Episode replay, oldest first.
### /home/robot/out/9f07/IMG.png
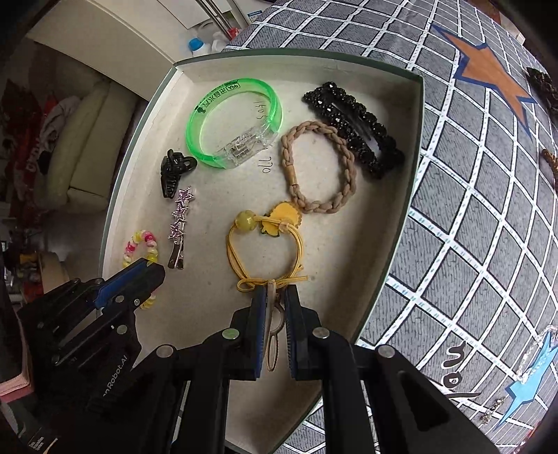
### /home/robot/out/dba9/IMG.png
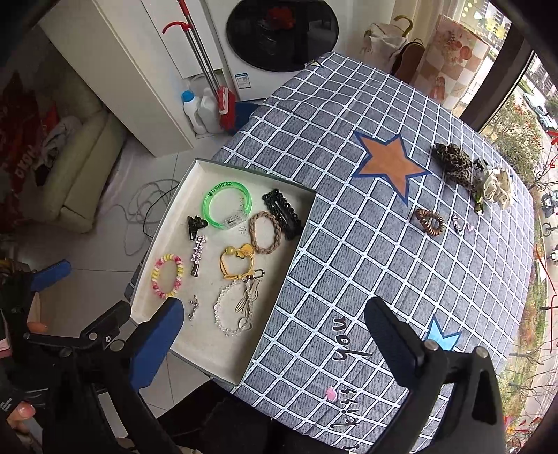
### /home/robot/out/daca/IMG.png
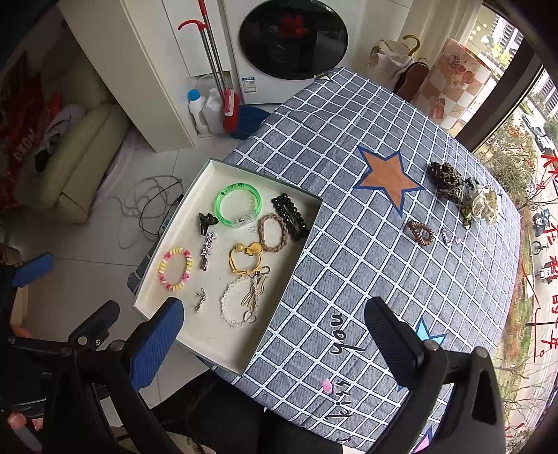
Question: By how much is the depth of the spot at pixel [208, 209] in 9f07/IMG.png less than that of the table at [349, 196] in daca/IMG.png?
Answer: 8.2 inches

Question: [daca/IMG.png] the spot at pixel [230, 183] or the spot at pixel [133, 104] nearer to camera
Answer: the spot at pixel [230, 183]

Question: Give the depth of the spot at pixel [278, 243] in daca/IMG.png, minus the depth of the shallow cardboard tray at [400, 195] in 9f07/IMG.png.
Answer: 9.5 inches

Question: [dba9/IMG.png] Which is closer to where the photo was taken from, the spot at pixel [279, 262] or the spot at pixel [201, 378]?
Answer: the spot at pixel [279, 262]

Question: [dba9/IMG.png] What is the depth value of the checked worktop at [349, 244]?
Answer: 11.9 inches

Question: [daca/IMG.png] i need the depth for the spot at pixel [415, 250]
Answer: 12.9 inches

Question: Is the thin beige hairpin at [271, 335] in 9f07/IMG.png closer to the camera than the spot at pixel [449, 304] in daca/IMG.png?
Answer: yes

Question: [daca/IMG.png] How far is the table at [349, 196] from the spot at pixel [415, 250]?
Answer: 6.3 inches

